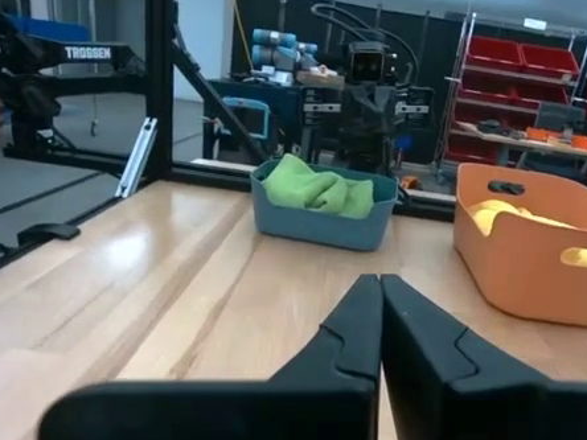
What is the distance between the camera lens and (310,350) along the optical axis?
67 mm

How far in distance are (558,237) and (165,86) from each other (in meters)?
0.61

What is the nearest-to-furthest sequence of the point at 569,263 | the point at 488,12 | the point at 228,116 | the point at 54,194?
the point at 569,263
the point at 228,116
the point at 54,194
the point at 488,12

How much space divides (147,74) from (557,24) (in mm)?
4303

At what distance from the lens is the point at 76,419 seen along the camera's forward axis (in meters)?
0.04

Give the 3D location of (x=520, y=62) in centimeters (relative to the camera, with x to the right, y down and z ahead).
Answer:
(192.2, -133.6, 342.3)

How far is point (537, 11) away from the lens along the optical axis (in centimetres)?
370.2

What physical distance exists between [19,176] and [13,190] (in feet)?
1.04

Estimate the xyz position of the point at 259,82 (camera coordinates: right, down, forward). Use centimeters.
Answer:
(-18.9, -80.0, 252.1)

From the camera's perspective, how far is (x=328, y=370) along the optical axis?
0.198 ft

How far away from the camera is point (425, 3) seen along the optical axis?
151.74 inches

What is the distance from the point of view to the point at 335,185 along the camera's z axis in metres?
0.57

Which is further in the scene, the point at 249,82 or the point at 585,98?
the point at 585,98

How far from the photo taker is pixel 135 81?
2.896ft

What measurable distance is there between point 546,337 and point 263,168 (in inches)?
16.48

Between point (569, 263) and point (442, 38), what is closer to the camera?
point (569, 263)

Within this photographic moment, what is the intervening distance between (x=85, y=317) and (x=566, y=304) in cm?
46.5

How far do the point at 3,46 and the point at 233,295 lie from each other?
583 millimetres

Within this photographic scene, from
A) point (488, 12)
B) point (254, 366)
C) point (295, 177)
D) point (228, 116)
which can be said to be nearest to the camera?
point (254, 366)

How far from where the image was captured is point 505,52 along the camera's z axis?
11.341 ft

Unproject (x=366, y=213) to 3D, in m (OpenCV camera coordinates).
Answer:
(0.099, -0.009, 0.568)

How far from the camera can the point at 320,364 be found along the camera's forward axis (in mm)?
62
